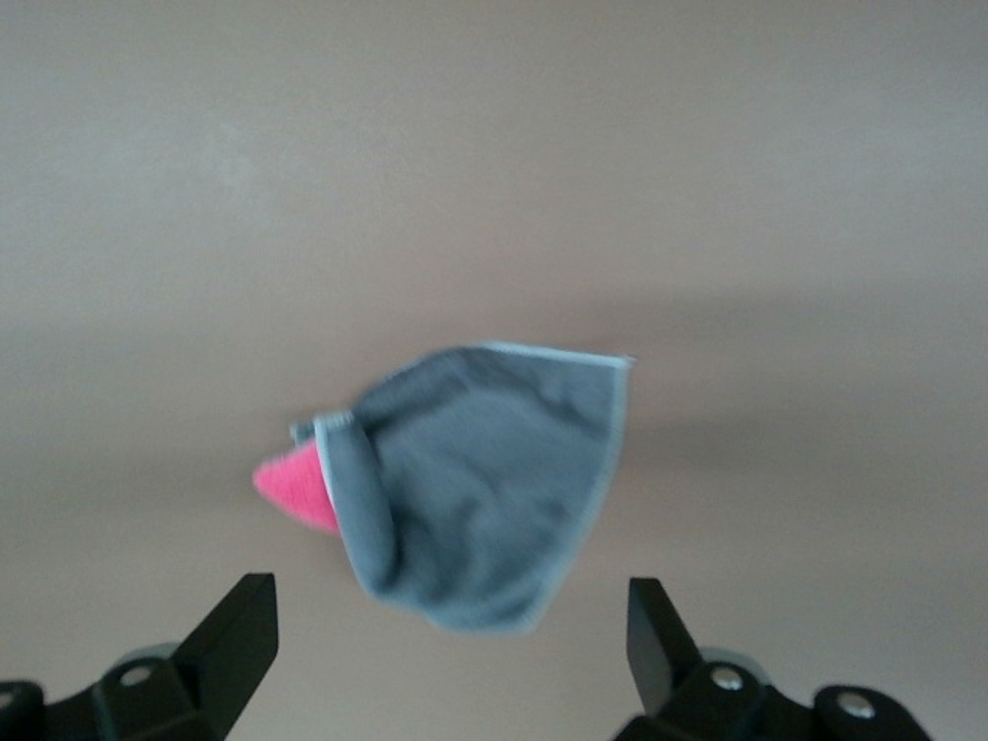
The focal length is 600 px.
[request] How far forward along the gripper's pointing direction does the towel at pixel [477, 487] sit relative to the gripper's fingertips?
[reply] Around 21.3 centimetres forward.
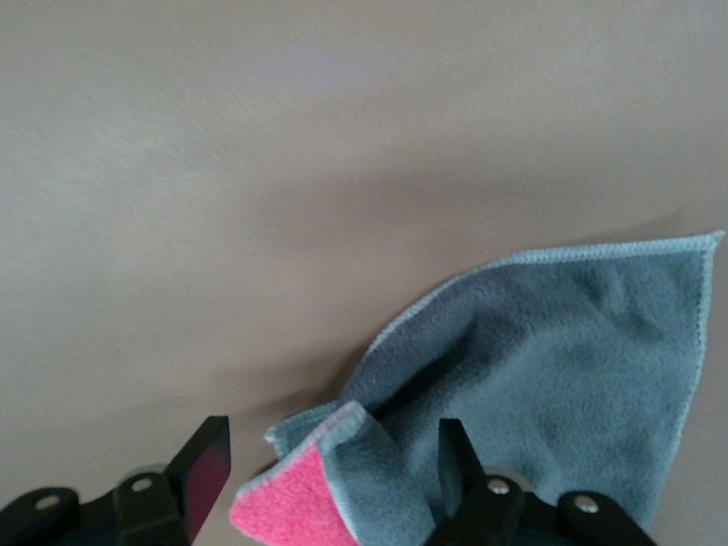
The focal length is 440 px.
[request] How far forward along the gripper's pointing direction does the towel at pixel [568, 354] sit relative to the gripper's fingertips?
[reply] Around 2.9 centimetres forward.
